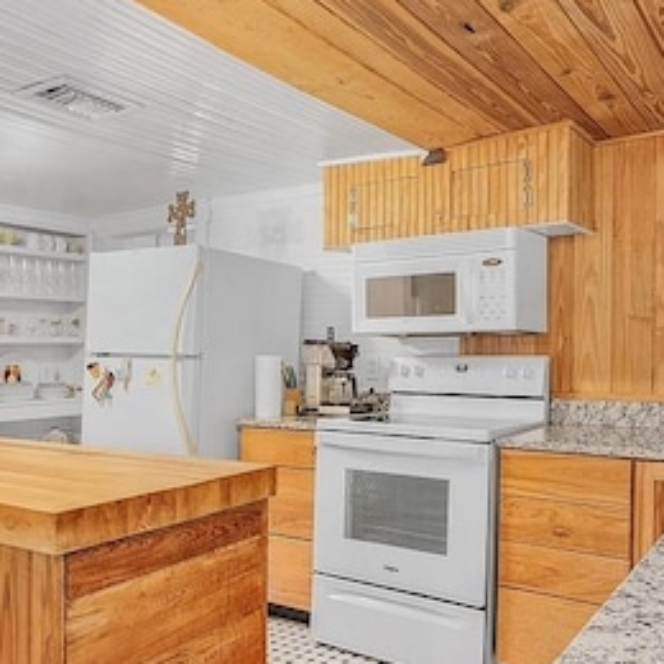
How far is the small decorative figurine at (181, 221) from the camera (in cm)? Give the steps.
Endpoints: (181, 190), (181, 246)
Real size: about 30.9 cm
Size in the image = 246 - 190 = 56 px
Focal length: about 710 px
Distance = focal length * real size / size in the image = 710 * 30.9 / 56 = 391.8 cm
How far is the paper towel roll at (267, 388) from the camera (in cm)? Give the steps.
Endpoints: (269, 354), (268, 422)
Real size: about 33.7 cm
Size in the image = sqrt((269 - 268)^2 + (422 - 354)^2) = 68 px
Distance = focal length * real size / size in the image = 710 * 33.7 / 68 = 351.9 cm
